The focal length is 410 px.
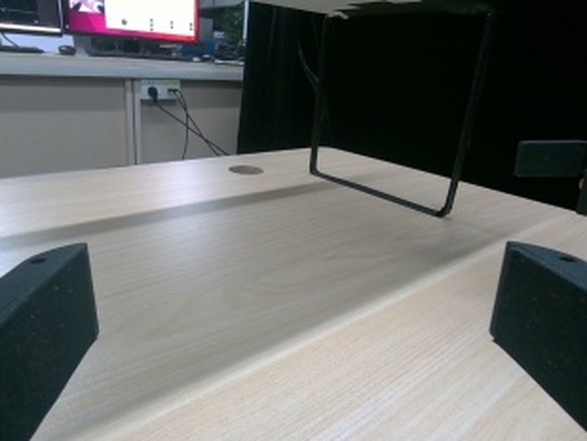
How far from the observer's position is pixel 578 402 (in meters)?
0.077

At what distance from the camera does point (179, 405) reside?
17.1 centimetres

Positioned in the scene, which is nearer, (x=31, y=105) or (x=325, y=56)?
(x=325, y=56)

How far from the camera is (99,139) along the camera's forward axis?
1.586m

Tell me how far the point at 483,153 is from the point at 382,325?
1.015m

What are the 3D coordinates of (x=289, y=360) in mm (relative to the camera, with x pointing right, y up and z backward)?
(-2, -71, -209)

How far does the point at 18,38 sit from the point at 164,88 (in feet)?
2.608

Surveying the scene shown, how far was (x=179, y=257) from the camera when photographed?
29.9 cm

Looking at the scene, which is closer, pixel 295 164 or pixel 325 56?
pixel 325 56

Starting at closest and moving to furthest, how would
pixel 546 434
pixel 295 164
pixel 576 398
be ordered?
pixel 576 398 → pixel 546 434 → pixel 295 164

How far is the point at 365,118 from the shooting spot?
4.616 ft

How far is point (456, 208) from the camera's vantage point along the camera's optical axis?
49.9 cm

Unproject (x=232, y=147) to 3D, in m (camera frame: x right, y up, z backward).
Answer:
(-0.301, 0.359, -2.017)

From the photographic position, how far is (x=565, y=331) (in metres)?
0.079

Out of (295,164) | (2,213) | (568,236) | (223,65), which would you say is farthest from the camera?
(223,65)

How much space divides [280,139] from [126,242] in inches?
50.98

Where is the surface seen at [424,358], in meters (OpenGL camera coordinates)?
(0.069, -0.073, -0.223)

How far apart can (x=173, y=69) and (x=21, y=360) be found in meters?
1.798

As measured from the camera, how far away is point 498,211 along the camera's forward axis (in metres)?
0.506

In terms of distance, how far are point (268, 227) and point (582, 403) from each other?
308 millimetres

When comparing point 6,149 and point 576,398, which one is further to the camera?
point 6,149

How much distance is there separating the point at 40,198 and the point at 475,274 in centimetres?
39.2

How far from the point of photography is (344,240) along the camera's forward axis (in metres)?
0.366
